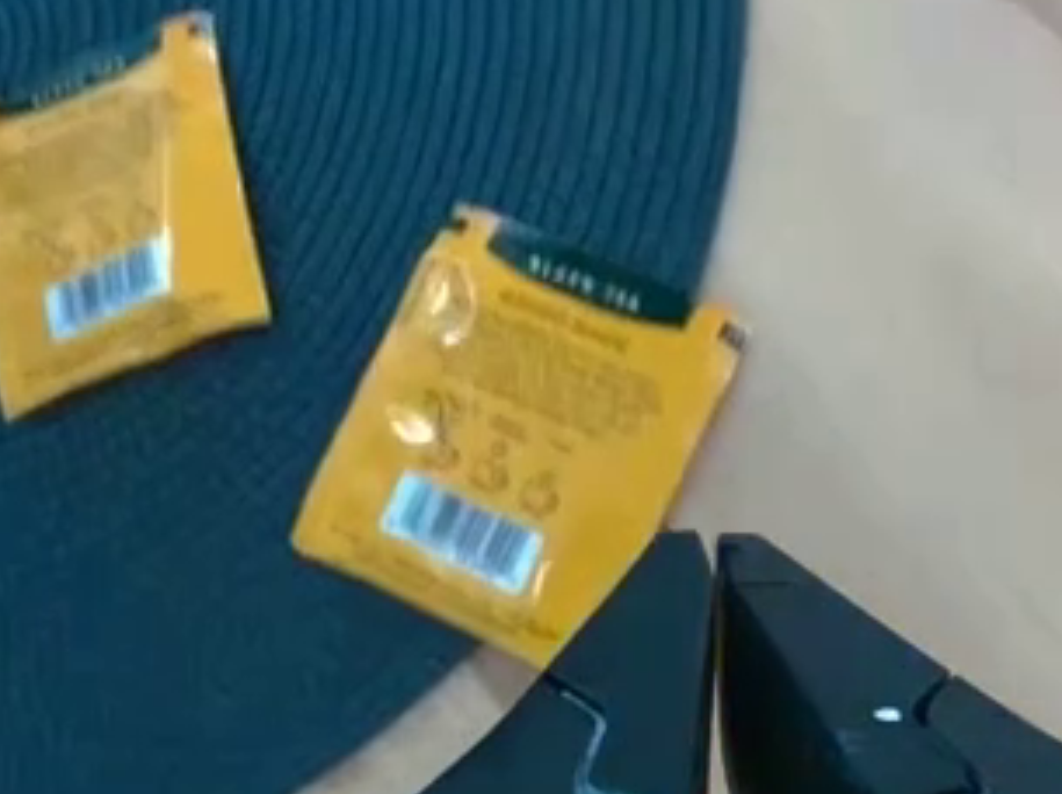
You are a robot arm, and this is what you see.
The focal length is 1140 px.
The distance between the camera and the yellow tea packet comes out to 214 millimetres.
To fit around the yellow tea packet, the fingers should spread 66 millimetres.
